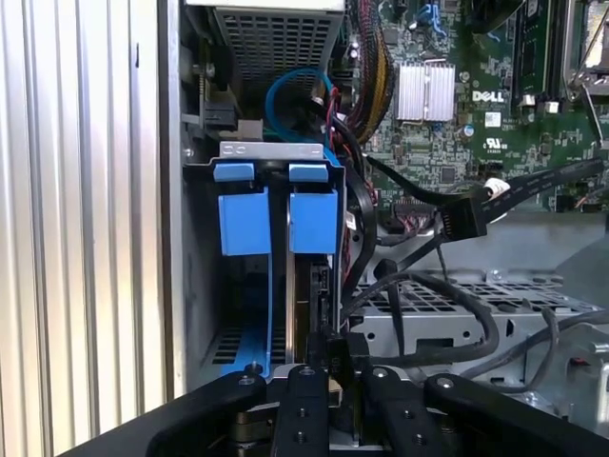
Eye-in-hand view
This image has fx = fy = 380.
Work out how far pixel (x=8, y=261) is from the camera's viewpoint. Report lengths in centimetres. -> 30.4
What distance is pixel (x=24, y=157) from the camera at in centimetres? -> 29.8
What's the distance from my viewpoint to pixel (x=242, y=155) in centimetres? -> 15.9
